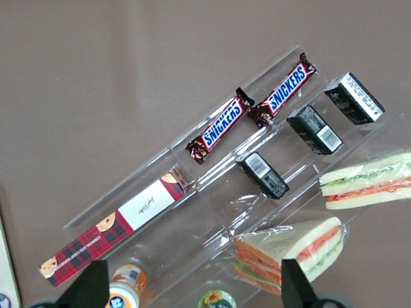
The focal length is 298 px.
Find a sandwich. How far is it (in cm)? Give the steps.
Position in the image: (394, 178)
Edges: (386, 155), (394, 199)
Size in the image = √((394 − 386)² + (199 − 155)²) = 45 px
Actual size ≈ 5.0 cm
Distance = focal length × actual size ÷ size in the image = 298 × 5.0 ÷ 45 = 33.1 cm
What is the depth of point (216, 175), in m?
0.536
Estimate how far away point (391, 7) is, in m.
0.541
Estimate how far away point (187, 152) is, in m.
0.534
